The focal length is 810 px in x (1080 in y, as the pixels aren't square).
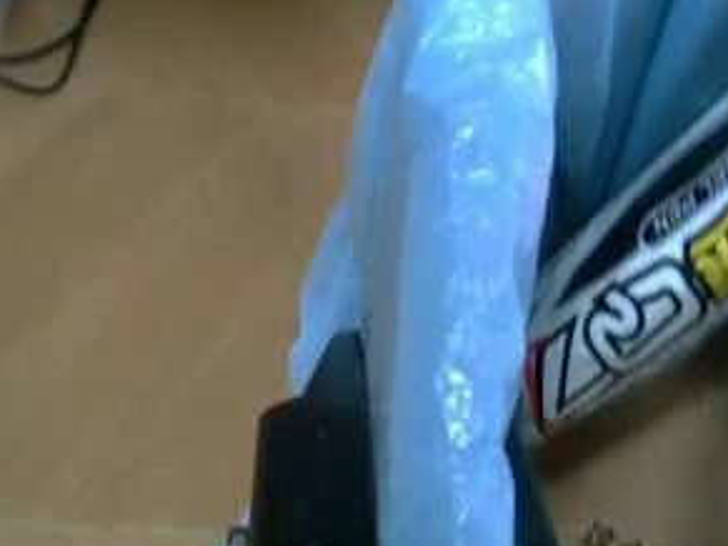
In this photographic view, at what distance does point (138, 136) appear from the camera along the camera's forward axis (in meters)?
0.908

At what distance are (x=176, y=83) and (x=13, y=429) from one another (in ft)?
1.162

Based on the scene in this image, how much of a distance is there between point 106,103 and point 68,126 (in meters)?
0.047

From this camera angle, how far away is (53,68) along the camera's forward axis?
0.913 m

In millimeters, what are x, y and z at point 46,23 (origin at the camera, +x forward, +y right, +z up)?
(931, -366, 213)

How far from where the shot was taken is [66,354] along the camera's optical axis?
31.47 inches

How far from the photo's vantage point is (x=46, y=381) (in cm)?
78.4

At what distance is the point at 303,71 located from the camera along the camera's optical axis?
99.5 centimetres

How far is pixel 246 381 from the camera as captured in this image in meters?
0.840

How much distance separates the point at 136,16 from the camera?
0.964 metres

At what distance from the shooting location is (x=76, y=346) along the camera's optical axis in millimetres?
805

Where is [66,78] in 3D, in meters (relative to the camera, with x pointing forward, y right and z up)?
(0.911, -0.337, 0.162)

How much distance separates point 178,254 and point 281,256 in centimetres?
11.2

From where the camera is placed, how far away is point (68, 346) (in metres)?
0.803

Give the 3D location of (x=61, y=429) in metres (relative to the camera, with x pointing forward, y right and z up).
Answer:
(0.772, -0.299, -0.115)
